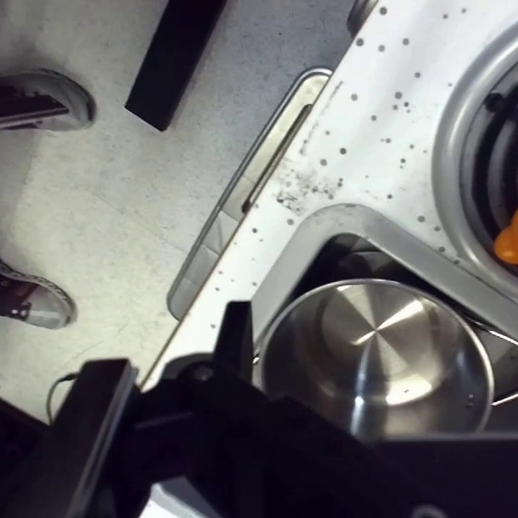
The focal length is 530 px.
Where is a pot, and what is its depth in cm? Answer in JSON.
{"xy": [365, 352], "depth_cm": 30.4}
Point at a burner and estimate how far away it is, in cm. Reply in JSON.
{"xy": [509, 162], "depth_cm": 21.9}
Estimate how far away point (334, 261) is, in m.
0.27
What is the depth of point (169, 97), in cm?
80.8
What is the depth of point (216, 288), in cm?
28.3
